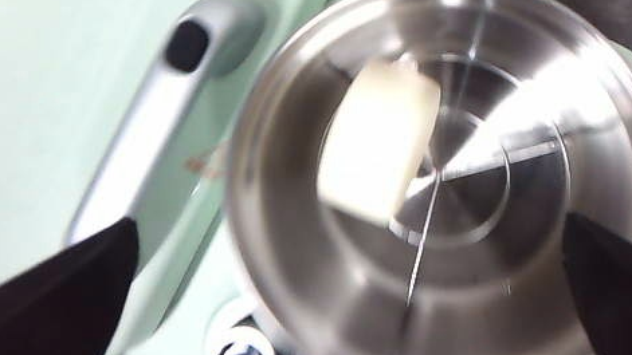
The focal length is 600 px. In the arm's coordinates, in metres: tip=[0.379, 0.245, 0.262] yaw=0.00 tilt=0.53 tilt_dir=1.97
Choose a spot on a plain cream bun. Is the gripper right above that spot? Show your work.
Plain cream bun: at (372, 138)
Spot straight below the gripper: (423, 195)
Gap right in the image ≈ -0.014 m
Gap up in the image ≈ 0.023 m
Image right, in the arm's axes = (cos(yaw), sin(yaw)) = (cos(0.00), sin(0.00)) = (1.000, 0.000)
Image up, in the arm's axes = (-sin(yaw), cos(yaw)) = (0.000, 1.000)
Move = gap right * image right + gap up * image up = -0.014 * (1.000, 0.000) + 0.023 * (0.000, 1.000) = (-0.014, 0.023) m
Goal = tip + move = (0.379, 0.245) + (-0.014, 0.023) = (0.365, 0.268) m
Distance to move = sqrt((-0.014)^2 + 0.023^2) = 0.027 m
Lined up (within 0.02 m)? 0.027 >= 0.02, so no
